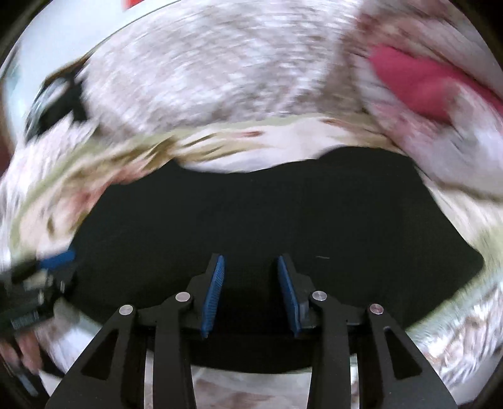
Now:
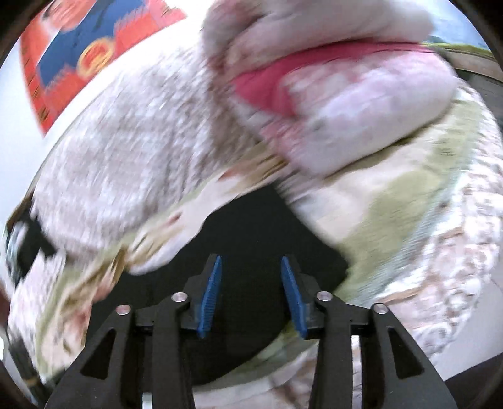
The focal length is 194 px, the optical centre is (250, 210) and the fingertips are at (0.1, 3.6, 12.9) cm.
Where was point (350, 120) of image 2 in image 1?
[489, 157]
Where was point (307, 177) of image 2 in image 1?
[421, 170]
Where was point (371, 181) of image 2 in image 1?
[482, 215]
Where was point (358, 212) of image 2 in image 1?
[472, 231]
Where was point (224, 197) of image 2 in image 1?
[334, 140]
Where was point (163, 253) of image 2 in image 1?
[237, 160]
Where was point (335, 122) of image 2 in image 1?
[482, 149]
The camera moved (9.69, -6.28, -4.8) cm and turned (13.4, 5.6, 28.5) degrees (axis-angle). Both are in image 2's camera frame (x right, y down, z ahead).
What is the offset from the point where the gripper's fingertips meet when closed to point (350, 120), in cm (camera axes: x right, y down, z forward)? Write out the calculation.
In image 1: (489, 157)
Lens distortion: too large to triangulate
Estimated depth ≈ 17.1 cm
Right of the camera ≈ 10.8 cm
Down from the camera ≈ -9.7 cm
From the fingertips = (right, down, depth) - fingertips = (10.8, -9.7, 17.1) - (0.1, 3.6, 12.9) = (10.7, -13.3, 4.2) cm
Between the fingers? no
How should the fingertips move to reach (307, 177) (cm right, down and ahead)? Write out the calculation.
In image 1: (421, 170)
Lens distortion: too large to triangulate
Estimated depth ≈ 27.9 cm
Right of the camera ≈ 8.6 cm
Down from the camera ≈ -5.0 cm
From the fingertips = (right, down, depth) - fingertips = (8.6, -5.0, 27.9) - (0.1, 3.6, 12.9) = (8.5, -8.6, 15.0) cm
Between the fingers? no
